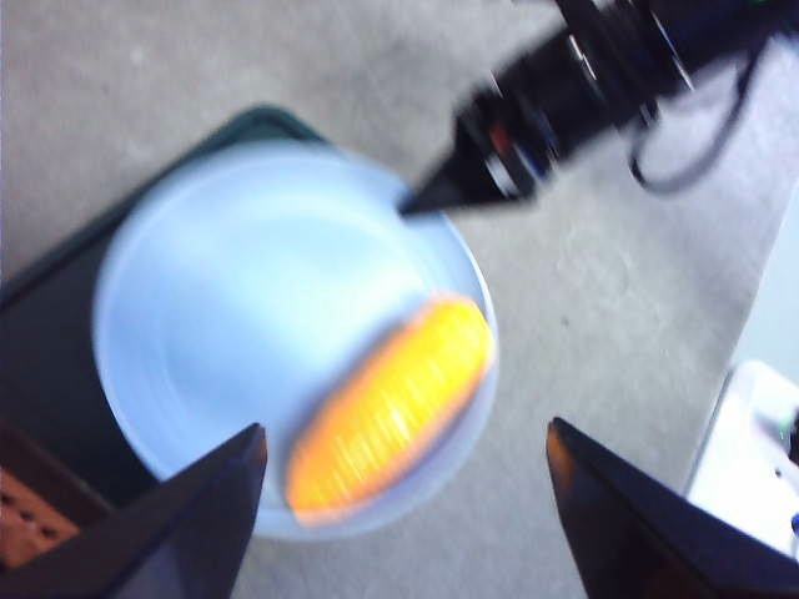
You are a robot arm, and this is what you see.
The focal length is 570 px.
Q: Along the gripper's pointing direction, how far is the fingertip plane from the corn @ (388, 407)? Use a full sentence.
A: The forward offset of the corn @ (388, 407) from the gripper's fingertips along the gripper's axis is 16.2 cm.
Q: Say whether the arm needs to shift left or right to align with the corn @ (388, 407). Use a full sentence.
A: With the gripper as reference, the corn @ (388, 407) sits to the left.
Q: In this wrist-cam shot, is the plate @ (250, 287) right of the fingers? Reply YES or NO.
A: NO
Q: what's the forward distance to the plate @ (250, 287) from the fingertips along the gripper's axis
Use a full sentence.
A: Counting only the direction the gripper points, the plate @ (250, 287) is ahead of the jaw tips by 19.4 cm.
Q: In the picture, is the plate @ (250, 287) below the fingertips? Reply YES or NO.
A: NO.
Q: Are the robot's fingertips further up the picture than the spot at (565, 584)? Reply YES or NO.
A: YES.
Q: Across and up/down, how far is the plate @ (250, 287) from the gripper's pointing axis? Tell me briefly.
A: Shift 8.9 cm to the left and 3.3 cm down.
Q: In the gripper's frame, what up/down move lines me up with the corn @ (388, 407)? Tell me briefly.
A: You'd move 9.1 cm down.
